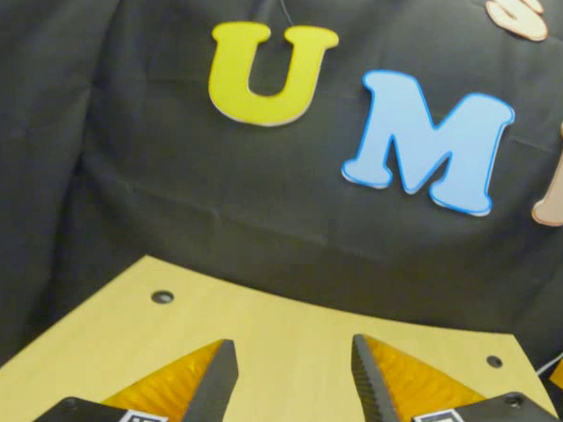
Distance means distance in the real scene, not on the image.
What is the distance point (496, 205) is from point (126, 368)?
0.932 metres

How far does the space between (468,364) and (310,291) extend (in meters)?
0.498

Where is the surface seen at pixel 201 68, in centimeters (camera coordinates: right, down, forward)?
(-22.9, -45.5, 74.5)

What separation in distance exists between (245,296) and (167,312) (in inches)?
8.48

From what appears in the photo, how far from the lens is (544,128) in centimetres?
54.3

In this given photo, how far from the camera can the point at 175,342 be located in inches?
21.37

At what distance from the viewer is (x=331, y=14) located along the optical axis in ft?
1.978

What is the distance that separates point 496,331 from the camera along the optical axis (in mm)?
732

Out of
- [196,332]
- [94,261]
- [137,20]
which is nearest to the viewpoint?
[196,332]

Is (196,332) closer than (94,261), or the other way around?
(196,332)

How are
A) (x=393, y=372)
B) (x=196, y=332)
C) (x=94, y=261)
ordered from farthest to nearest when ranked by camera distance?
(x=94, y=261) > (x=196, y=332) > (x=393, y=372)

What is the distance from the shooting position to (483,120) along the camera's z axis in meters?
0.583

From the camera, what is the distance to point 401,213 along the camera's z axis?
706mm

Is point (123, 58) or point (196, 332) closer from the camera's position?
point (196, 332)

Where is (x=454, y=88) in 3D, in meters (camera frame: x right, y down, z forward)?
(0.413, -0.342, 0.588)

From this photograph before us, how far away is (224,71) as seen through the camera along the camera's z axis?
28.64 inches

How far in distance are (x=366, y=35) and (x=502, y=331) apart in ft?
3.567

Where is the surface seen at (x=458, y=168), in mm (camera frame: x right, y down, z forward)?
(425, -119, 633)

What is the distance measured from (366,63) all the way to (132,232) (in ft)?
2.985

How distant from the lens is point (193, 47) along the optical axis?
73.0 cm

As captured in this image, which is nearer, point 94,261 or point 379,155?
point 379,155

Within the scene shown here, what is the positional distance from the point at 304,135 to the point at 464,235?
0.506 m

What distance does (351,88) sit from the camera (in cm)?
65.8
